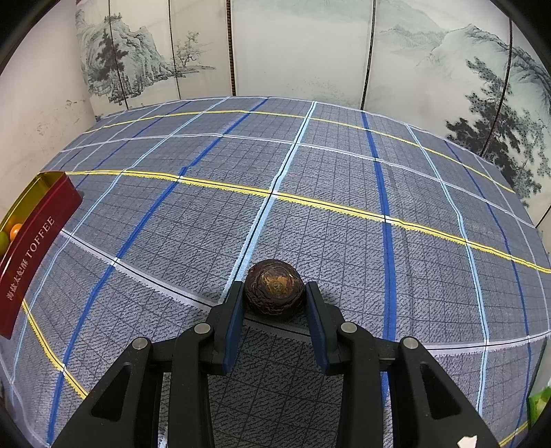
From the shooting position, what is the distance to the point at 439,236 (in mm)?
154

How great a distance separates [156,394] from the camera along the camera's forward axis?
51 mm

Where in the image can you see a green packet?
(539, 403)

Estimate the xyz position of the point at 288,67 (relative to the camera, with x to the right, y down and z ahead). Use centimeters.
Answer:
(5.4, -59.0, 57.8)

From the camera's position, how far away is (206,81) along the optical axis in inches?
29.24

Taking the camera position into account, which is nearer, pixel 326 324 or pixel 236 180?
pixel 326 324

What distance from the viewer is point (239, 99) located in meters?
0.40

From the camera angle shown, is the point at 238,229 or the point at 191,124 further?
the point at 191,124

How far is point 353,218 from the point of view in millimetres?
167

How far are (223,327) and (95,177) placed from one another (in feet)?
1.03

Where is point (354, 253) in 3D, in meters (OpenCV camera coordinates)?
(0.059, 0.014, 0.146)

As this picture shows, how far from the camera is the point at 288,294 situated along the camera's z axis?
10.7 centimetres

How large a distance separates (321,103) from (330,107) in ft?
0.10

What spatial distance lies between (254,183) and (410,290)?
0.534 feet

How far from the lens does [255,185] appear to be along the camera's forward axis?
0.20 meters

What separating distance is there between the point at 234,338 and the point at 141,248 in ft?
0.39

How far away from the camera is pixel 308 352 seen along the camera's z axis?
10.4cm

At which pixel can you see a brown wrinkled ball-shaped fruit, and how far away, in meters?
(273, 287), 0.108 meters

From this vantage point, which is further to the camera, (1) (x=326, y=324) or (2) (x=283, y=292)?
(2) (x=283, y=292)
